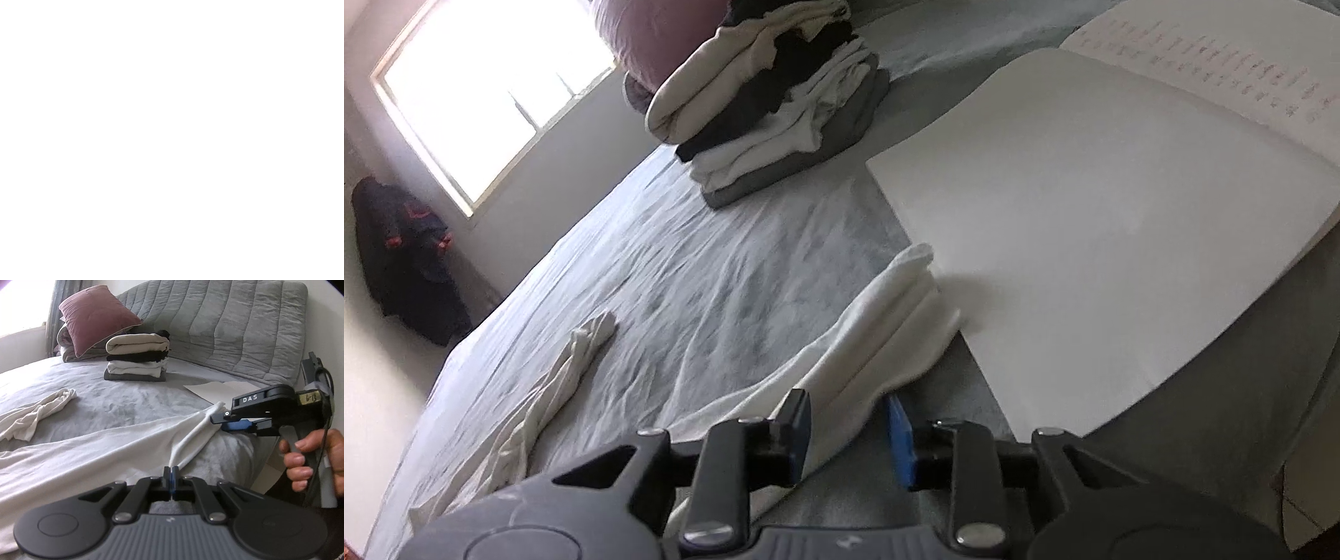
Question: Tell me how far into the scene pixel (x=45, y=354) sits, measured from the camera. Give it in centimetres.
Answer: 151.3

Question: Has the grey quilted headboard at (x=225, y=329) got more than 90 cm of space between it and the camera?
Answer: No

Question: Does the camera see the wide bed at (x=120, y=400) at a greater distance than the rolled pale duvet at (x=64, y=342)?
Answer: No

Question: What is the depth value of the mauve pillow at (x=94, y=316) in centimetres?
Answer: 63.7

Question: which one closer to camera, pixel (x=270, y=396) or pixel (x=240, y=478)?
Answer: pixel (x=270, y=396)

Question: How far does the camera sit from pixel (x=34, y=425) in centimetres?
Answer: 18.6

Question: distance camera pixel (x=241, y=427)
Give it in centimetres.
Answer: 24.4

